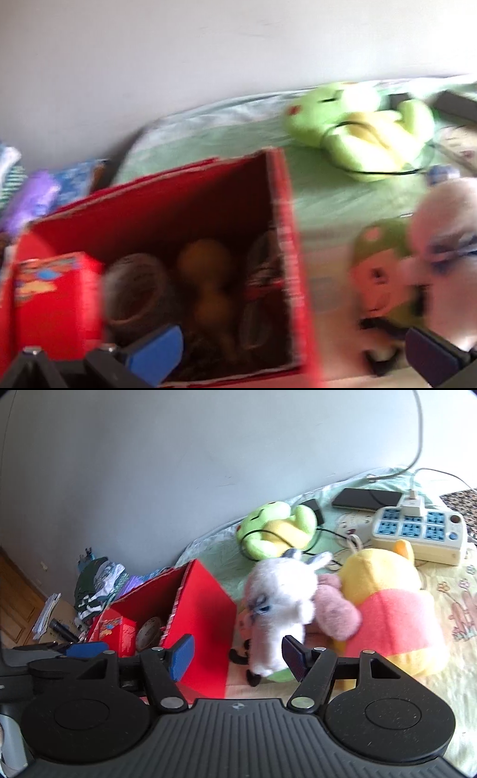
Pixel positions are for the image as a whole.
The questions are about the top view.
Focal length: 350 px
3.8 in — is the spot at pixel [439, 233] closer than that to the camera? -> no
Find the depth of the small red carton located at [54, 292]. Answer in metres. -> around 0.271 m
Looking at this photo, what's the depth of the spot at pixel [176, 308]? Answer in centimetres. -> around 32.0 cm
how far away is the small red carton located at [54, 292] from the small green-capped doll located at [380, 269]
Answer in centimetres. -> around 28.0 cm
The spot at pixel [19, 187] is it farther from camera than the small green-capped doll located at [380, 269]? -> yes
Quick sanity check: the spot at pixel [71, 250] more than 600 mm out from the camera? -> no
